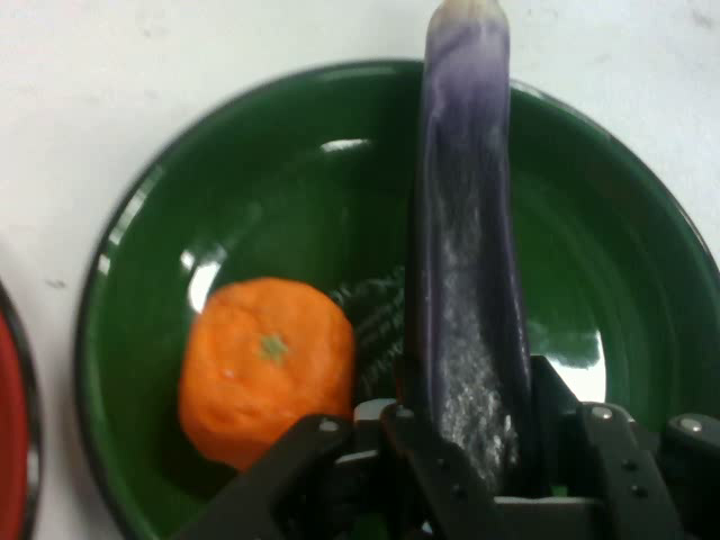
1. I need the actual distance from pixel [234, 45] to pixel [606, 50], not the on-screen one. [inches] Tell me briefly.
Around 6.8 in, point to point.
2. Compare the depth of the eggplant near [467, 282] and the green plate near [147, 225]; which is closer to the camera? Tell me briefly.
Looks like the eggplant.
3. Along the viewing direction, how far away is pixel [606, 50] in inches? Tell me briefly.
12.7 in, roughly.
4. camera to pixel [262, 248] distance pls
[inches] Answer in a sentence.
The depth is 10.6 in.
